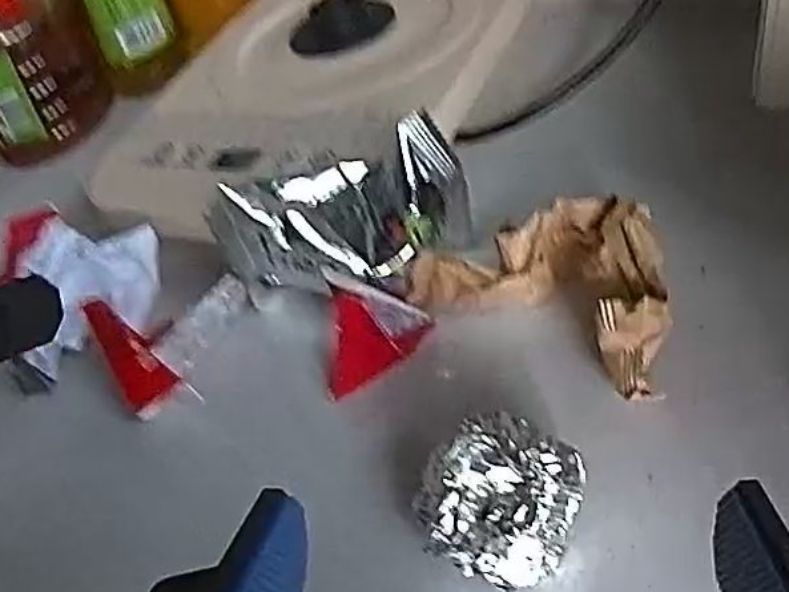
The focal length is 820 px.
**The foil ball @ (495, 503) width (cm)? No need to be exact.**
4 cm

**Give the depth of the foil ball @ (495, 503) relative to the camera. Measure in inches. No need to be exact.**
8 in

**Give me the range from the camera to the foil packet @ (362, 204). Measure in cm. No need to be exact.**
27 cm

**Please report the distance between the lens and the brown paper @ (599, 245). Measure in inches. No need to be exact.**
11 in

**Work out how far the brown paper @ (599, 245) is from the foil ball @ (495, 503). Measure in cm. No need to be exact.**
10 cm

